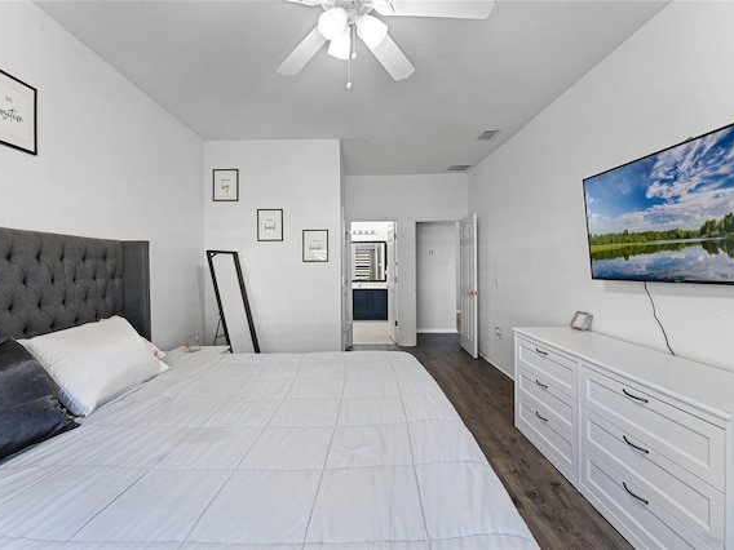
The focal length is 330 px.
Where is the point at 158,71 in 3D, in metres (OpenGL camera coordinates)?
(-1.53, 1.49, -2.32)

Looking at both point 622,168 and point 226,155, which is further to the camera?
point 226,155

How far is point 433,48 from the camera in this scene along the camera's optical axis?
2132mm

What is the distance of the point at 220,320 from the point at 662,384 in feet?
12.0

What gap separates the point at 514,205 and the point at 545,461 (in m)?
2.56

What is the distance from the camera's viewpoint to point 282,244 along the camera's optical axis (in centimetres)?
371

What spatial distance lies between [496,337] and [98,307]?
4.10 m

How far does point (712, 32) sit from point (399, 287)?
4233 mm

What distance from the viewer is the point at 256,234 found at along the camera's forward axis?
369 cm

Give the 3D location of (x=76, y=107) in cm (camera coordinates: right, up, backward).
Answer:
(-180, 104, -194)

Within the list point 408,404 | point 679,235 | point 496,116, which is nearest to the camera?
point 408,404

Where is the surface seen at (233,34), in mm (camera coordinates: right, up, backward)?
(-821, 1468, -1953)

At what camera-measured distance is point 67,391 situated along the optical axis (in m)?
1.32

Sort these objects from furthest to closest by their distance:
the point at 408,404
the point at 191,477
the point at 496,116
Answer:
1. the point at 496,116
2. the point at 408,404
3. the point at 191,477

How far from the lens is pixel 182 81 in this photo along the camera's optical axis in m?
2.46

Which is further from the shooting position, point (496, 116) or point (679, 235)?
point (496, 116)

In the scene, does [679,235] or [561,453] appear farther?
[561,453]

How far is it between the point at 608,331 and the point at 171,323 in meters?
3.55

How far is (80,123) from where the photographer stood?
197 cm

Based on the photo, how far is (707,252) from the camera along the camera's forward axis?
1609 mm

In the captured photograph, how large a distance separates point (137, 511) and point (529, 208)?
3.68m

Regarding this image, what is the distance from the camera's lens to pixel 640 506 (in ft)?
5.14

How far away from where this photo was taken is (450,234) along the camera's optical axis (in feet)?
22.4
